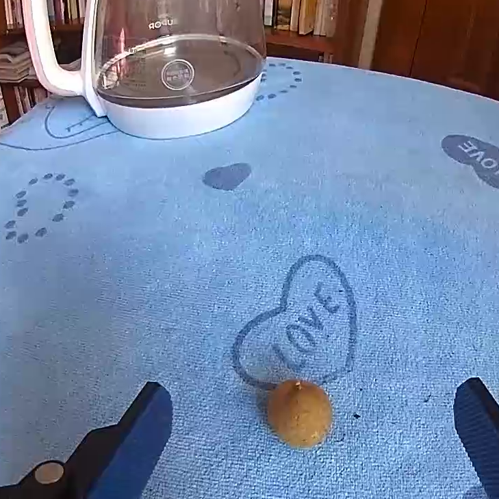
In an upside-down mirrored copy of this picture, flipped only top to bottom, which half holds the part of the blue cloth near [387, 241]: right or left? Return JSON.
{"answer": "right"}

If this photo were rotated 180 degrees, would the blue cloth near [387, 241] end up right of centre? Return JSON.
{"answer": "no"}

